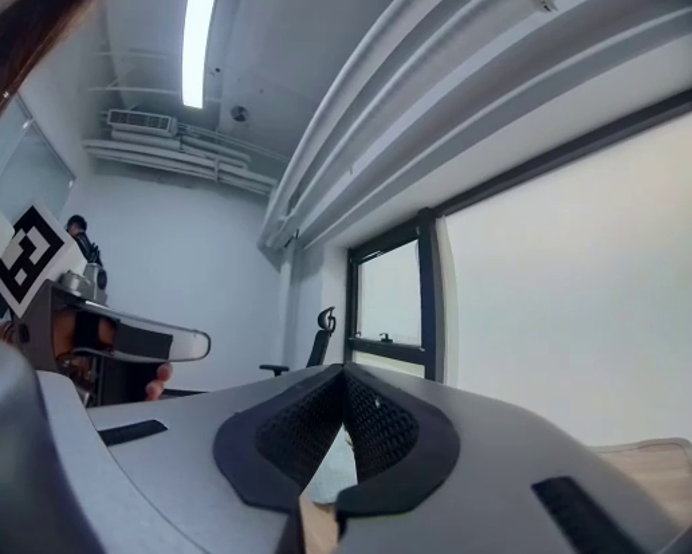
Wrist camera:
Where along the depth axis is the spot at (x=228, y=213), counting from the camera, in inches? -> Roughly 90.8 inches.
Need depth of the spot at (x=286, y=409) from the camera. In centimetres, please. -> Roughly 6.7 centimetres.
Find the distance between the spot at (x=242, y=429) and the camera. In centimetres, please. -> Roughly 5.0 centimetres.
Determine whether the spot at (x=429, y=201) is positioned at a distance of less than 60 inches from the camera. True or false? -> True.
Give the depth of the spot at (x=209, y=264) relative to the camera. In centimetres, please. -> Roughly 209.8 centimetres.
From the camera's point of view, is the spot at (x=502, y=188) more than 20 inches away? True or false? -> True.
